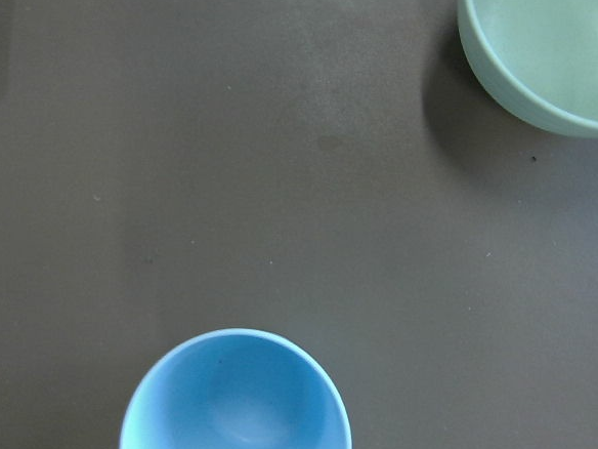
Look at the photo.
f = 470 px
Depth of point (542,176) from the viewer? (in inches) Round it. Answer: About 10 in from the camera.
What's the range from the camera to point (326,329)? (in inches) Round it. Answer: Close to 10 in.
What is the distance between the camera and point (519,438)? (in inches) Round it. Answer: Approximately 9 in.
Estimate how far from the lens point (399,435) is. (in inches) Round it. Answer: 9 in.
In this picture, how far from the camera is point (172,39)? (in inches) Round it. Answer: I'd estimate 10 in.
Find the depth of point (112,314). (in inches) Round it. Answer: Approximately 10 in.
